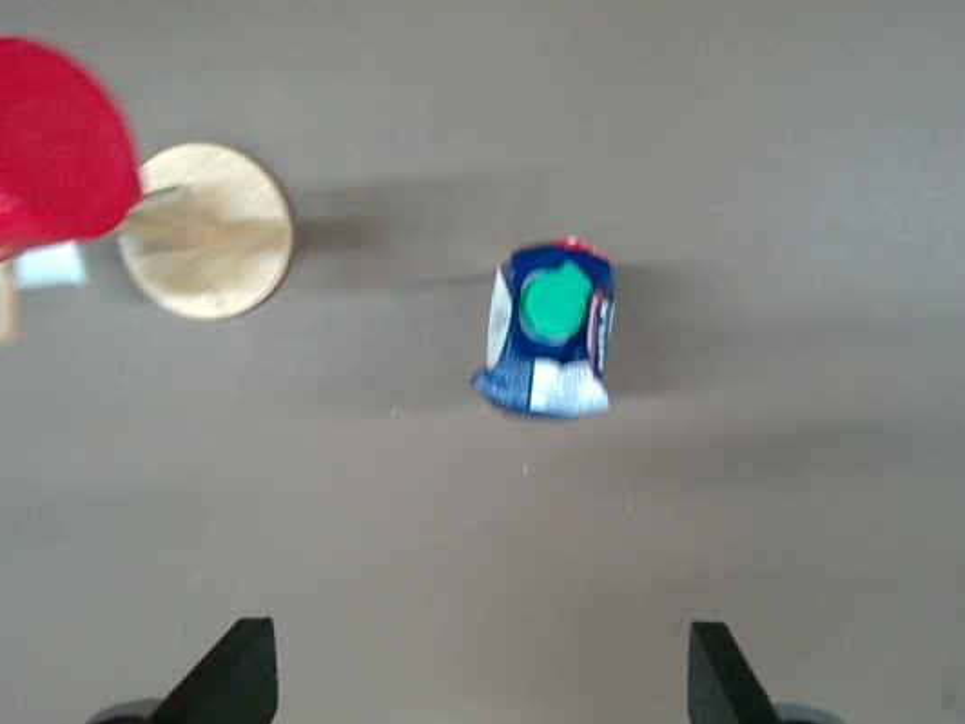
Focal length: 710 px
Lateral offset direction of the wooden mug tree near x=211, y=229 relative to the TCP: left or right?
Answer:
left
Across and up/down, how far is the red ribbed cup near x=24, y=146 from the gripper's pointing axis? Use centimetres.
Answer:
15 centimetres left; 14 centimetres up
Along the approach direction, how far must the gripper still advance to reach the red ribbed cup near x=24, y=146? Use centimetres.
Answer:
roughly 7 centimetres
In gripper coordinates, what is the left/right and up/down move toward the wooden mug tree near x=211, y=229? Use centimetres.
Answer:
21 centimetres left; 15 centimetres up
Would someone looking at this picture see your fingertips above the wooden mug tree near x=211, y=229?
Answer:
no
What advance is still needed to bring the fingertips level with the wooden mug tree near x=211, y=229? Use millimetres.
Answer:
roughly 338 millimetres
